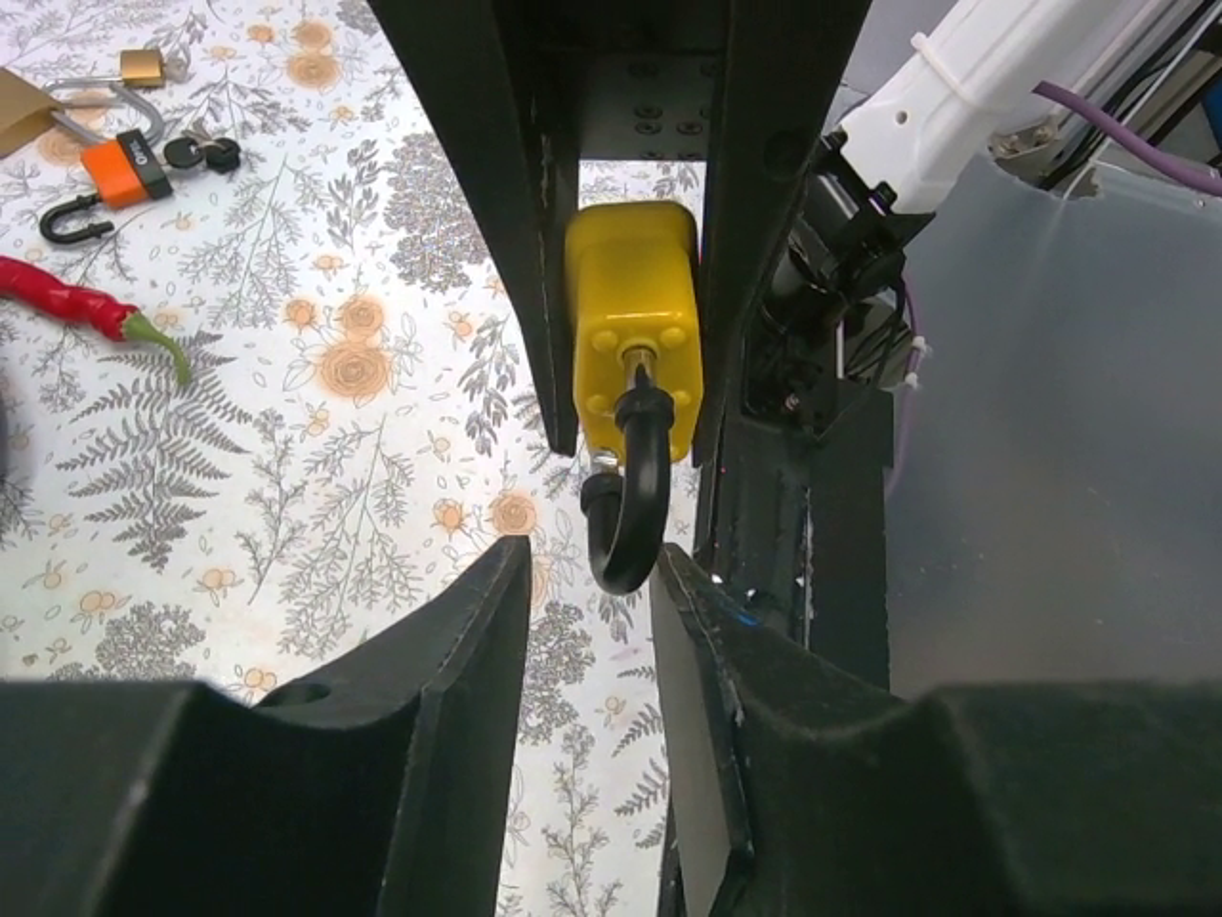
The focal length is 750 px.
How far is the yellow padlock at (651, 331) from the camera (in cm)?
14.1
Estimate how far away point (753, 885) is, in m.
0.065
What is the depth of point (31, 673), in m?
0.374
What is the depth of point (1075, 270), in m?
0.661
